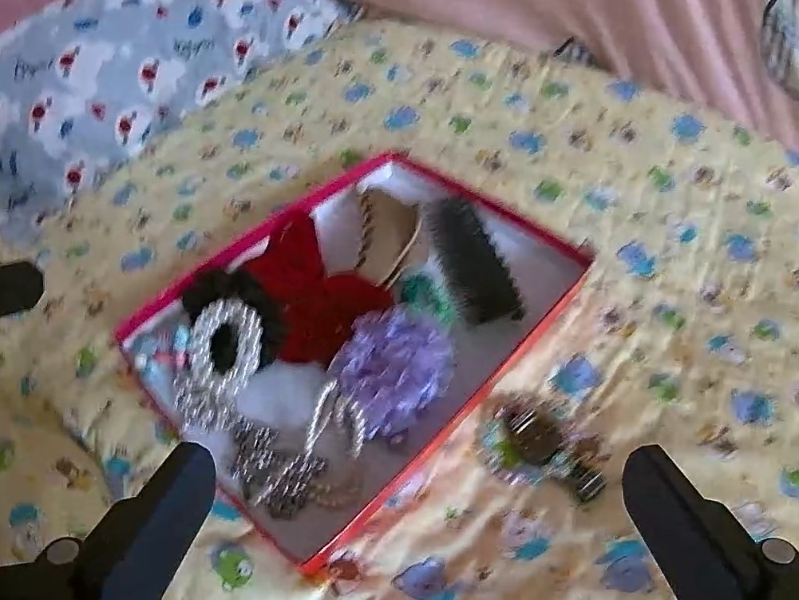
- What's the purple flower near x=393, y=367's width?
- 0.064 m
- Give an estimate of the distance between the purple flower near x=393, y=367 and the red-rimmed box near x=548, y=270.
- 0.154 m
